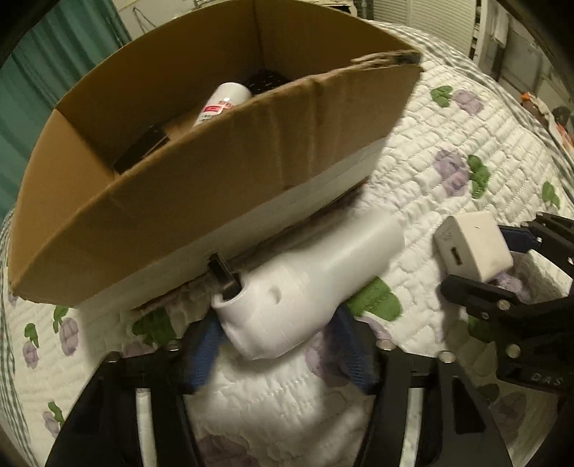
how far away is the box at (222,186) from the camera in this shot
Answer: In camera coordinates, the box at (222,186) has a depth of 6.6 cm.
